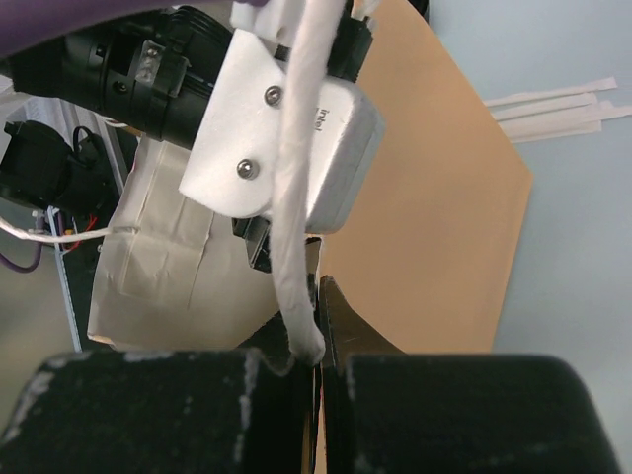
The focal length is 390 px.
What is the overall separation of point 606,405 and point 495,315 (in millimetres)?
108

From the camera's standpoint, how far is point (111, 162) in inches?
21.27

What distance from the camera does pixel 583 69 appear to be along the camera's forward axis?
38.8cm

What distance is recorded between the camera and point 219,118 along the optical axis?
0.108 meters

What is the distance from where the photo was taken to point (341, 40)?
105 mm

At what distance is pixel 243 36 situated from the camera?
10.2 centimetres

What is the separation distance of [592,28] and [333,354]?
48.9 cm

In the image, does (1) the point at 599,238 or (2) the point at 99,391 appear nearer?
(2) the point at 99,391

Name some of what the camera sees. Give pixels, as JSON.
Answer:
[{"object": "white handle", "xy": [296, 197]}]

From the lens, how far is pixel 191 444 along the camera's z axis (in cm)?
2.9

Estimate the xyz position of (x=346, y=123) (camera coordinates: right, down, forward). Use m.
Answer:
(0.007, -0.030, 0.099)

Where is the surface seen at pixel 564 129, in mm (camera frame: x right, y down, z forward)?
(241, -108, 377)

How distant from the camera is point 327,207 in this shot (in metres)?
0.109

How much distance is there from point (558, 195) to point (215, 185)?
36.3 centimetres

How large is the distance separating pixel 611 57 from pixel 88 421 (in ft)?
1.671

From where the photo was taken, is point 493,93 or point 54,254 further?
point 54,254

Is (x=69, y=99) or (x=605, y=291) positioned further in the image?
(x=605, y=291)

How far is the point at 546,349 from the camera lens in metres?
0.334
